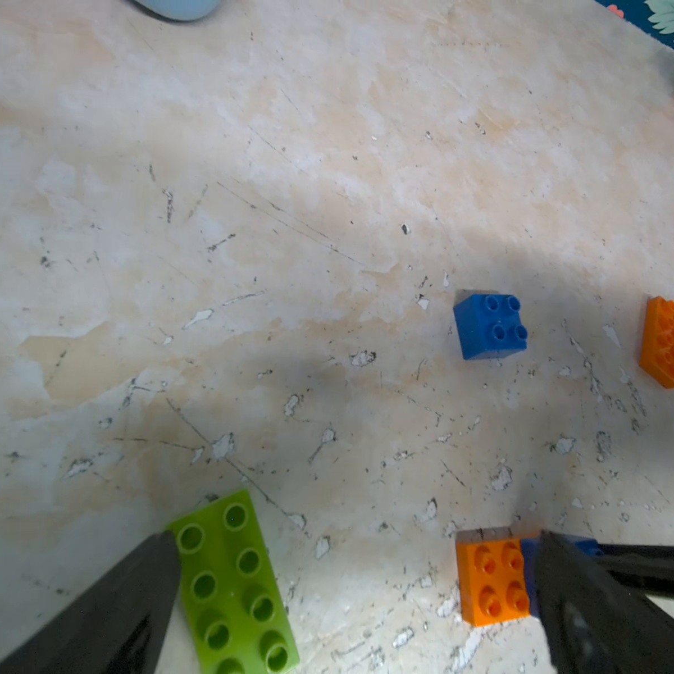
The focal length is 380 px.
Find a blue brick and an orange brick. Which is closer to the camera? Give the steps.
Blue brick: at (487, 314), depth: about 21.2 cm
Orange brick: at (666, 335), depth: about 28.6 cm
Comparison: 21.2 < 28.6
Closer to the camera: blue brick
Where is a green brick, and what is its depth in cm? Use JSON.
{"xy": [236, 614], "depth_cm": 13.7}
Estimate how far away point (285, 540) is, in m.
0.160
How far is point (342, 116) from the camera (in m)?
0.241
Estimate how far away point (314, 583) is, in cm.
15.9
